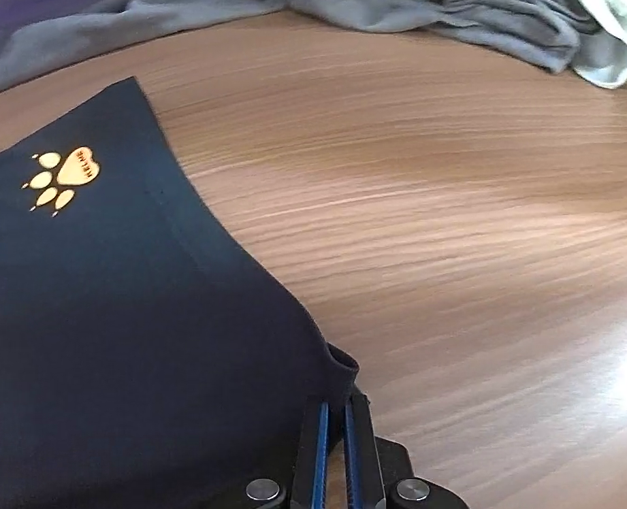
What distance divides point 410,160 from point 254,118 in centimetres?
8.4

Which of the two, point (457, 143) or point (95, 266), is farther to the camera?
point (457, 143)

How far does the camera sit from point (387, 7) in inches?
11.01

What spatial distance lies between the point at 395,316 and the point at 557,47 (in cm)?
27.5

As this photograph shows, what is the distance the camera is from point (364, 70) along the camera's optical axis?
0.813ft

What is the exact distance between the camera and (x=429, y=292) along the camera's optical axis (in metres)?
0.148

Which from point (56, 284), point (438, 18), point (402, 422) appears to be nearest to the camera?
point (402, 422)

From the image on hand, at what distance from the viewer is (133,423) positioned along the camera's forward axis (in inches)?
4.65

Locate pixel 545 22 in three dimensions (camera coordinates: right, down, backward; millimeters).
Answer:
(175, -184, -250)

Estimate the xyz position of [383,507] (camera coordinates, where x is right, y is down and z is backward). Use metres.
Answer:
(0.013, 0.047, -0.067)

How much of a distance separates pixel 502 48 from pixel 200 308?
0.965 ft

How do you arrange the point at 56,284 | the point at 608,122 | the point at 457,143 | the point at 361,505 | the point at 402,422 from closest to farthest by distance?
the point at 361,505 → the point at 402,422 → the point at 56,284 → the point at 457,143 → the point at 608,122

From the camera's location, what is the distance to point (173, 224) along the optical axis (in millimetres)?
165

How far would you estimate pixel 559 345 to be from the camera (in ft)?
0.439

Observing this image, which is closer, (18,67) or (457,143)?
(457,143)

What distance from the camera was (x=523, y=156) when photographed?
0.656 feet

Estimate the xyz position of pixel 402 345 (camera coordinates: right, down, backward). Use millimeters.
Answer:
(30, 30, -135)

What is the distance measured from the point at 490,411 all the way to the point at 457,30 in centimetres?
28.5

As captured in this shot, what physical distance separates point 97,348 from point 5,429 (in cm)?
5.0

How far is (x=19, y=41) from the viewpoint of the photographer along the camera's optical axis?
0.810 ft

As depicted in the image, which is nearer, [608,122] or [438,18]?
[608,122]

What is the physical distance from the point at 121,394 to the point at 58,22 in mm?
299

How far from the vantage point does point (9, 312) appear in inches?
5.43
